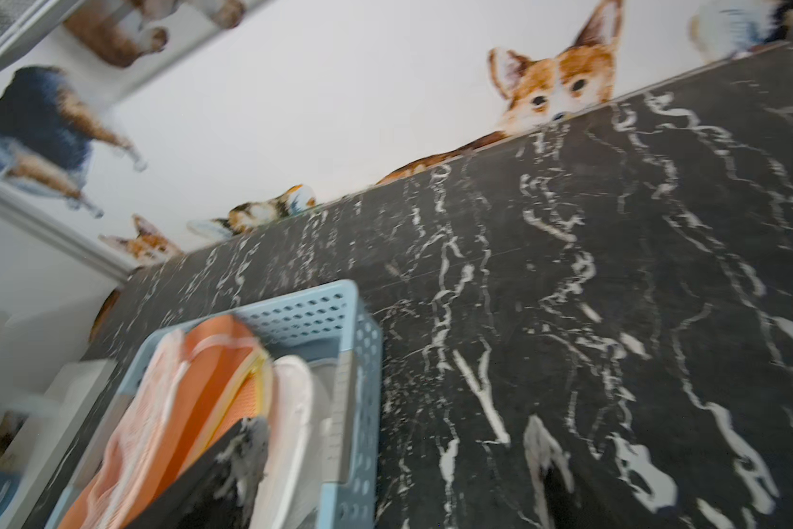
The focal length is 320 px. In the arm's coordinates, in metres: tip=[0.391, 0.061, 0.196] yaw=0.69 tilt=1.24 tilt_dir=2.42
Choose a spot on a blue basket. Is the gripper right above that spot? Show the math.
Blue basket: at (315, 324)
Going straight down, the gripper lands at: (515, 509)
Error right in the picture ≈ -0.169 m
Error up in the picture ≈ 0.154 m
Picture right, in the arm's axes = (cos(yaw), sin(yaw)) = (cos(0.69), sin(0.69)) = (0.771, 0.637)
Picture up, in the arm's axes = (-sin(yaw), cos(yaw)) = (-0.637, 0.771)
Move = error right × picture right + error up × picture up = -0.169 × (0.771, 0.637) + 0.154 × (-0.637, 0.771) = (-0.228, 0.011) m
New position = tip + move = (0.391, 0.061) + (-0.228, 0.011) = (0.163, 0.072) m
Distance to move = √((-0.228)² + 0.011²) = 0.228 m
Lined up (within 0.02 m)? 0.228 ≥ 0.02, so no
